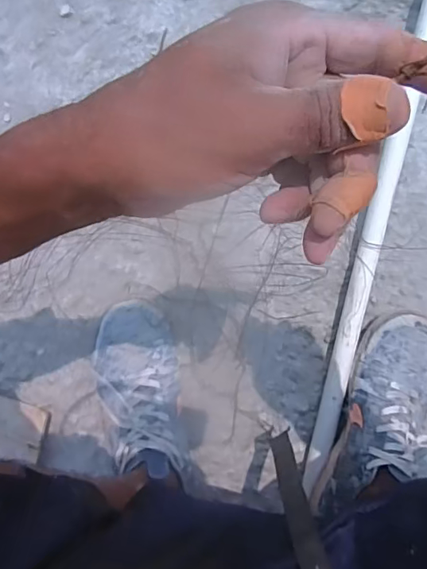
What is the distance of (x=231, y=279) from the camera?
24.28 inches

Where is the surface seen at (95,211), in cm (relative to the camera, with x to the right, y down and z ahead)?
(-5.0, -3.1, 20.7)

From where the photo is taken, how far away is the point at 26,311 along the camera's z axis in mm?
630

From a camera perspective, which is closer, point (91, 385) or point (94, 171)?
point (94, 171)

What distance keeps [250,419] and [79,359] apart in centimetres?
22.8

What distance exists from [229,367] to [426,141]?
1.244ft

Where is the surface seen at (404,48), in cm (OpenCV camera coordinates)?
(7.6, -9.3, 18.4)

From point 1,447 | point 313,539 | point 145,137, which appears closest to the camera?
point 145,137

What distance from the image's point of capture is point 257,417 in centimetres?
65.0

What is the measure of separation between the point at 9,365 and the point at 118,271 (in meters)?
0.182

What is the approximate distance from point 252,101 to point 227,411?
532 millimetres

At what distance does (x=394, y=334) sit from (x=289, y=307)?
0.414 feet

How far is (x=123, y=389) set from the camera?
1.950ft

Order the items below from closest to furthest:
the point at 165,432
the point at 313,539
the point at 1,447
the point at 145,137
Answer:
the point at 145,137
the point at 313,539
the point at 165,432
the point at 1,447

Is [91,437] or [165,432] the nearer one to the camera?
[165,432]

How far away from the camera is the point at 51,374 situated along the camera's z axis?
0.651 m

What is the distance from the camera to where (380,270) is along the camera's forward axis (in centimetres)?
62.3

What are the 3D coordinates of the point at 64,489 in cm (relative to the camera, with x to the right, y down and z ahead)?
(-9.1, 12.3, 32.1)

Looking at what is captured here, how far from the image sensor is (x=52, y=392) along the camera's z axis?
65.7 cm

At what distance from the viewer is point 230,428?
650 mm

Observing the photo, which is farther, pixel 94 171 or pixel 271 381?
pixel 271 381

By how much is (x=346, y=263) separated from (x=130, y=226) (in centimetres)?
27.4

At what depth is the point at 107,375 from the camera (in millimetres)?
603
